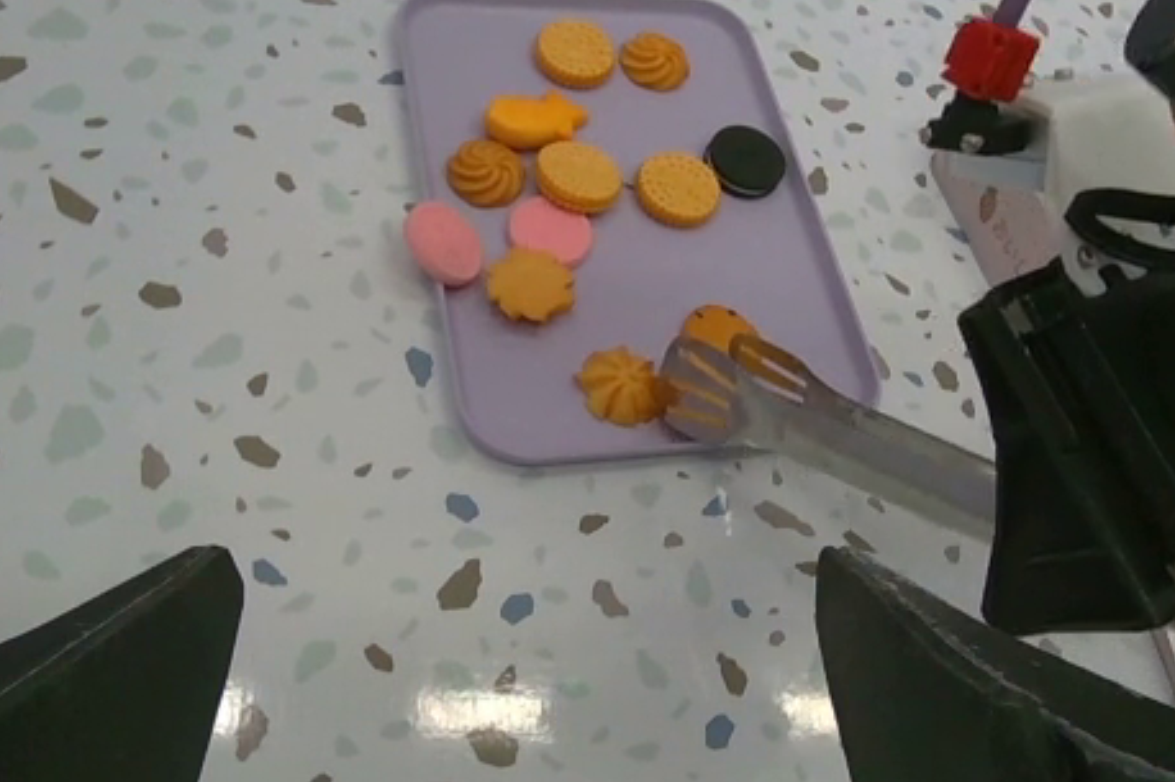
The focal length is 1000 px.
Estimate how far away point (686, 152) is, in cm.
57.6
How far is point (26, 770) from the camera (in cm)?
8.9
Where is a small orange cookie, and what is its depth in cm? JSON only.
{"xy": [575, 57], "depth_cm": 57.8}
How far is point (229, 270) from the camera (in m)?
0.474
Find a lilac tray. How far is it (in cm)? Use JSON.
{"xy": [763, 262], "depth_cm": 54.9}
